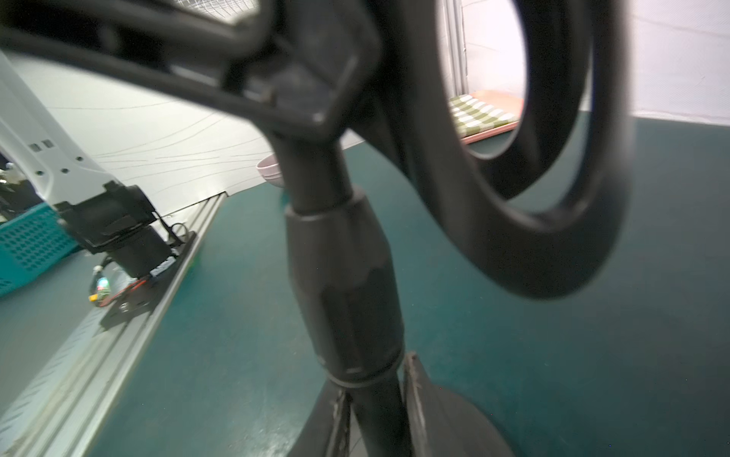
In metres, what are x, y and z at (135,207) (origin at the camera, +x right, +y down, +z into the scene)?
(-0.330, -0.022, 0.356)

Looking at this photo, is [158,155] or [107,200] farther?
[158,155]

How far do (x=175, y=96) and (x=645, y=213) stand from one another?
36.0cm

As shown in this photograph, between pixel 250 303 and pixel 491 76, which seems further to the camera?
pixel 491 76

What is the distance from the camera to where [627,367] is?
0.157m

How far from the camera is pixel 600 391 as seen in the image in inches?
5.94

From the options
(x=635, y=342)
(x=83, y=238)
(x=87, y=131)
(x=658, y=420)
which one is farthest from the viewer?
(x=87, y=131)

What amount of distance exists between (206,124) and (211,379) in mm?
605

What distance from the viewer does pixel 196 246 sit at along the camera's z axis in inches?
18.67

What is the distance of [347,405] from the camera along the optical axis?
0.076 metres

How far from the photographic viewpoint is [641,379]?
0.492ft

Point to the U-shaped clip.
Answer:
(533, 222)

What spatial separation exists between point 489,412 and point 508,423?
0.035 feet

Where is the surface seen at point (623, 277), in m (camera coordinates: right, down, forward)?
(0.200, 0.040, 0.202)

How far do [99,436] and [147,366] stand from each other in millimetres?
57

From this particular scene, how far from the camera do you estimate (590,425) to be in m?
0.141

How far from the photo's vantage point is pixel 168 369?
0.834ft

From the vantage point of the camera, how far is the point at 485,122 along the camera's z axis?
50.7 cm
